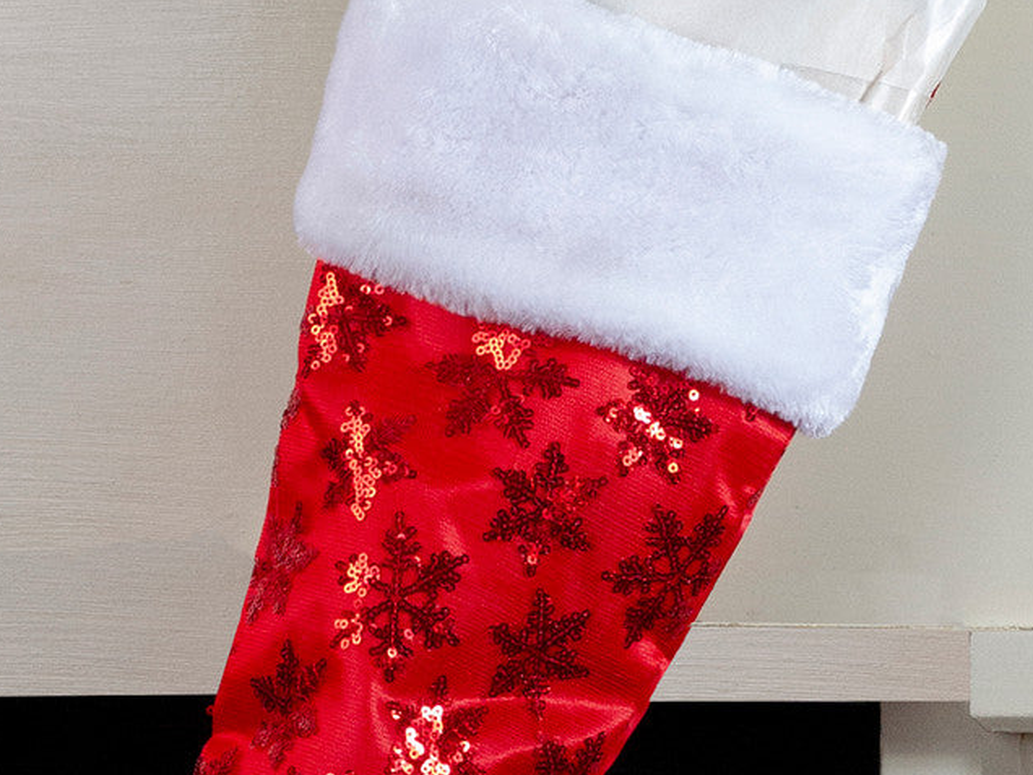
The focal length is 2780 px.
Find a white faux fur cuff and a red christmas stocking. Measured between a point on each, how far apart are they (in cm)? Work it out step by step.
White faux fur cuff: at (608, 181), depth ≈ 82.8 cm
Red christmas stocking: at (424, 744), depth ≈ 83.0 cm
Offset in the image plane ≈ 17.7 cm
Depth offset = 83.0 − 82.8 = 0.2 cm
Straight-line distance = √(offset in the image plane² + depth offset²) = √(17.7² + 0.2²) = 17.7 cm
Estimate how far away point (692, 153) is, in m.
0.827
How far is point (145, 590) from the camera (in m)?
0.938
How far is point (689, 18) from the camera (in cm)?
83.7
